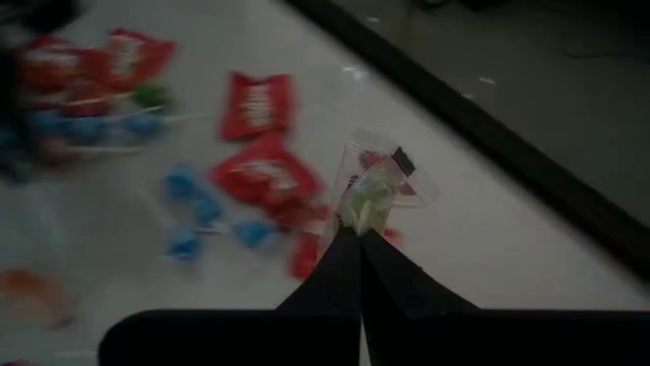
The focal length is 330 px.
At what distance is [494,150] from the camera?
32.4 centimetres

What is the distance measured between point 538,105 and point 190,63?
66.60 inches

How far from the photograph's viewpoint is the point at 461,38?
5.923 ft

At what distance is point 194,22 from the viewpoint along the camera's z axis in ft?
1.34

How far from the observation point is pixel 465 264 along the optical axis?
0.893 feet

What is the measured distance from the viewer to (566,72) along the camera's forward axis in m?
1.72

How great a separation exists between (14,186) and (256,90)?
0.22m

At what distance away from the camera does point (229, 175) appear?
286mm

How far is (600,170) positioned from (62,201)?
1.78m

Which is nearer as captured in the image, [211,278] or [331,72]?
[211,278]

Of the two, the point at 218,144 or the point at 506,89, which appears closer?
the point at 218,144

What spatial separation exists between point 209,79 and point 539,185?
13.79 inches

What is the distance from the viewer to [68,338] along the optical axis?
22.2 centimetres

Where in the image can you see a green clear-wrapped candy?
(371, 193)

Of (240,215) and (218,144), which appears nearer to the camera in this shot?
(240,215)

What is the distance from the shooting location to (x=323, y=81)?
0.37 metres

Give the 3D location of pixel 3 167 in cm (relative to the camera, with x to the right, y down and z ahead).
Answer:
(-20.2, -1.1, 20.5)

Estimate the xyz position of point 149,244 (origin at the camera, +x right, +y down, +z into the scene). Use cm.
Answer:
(-14.1, 4.7, 26.0)
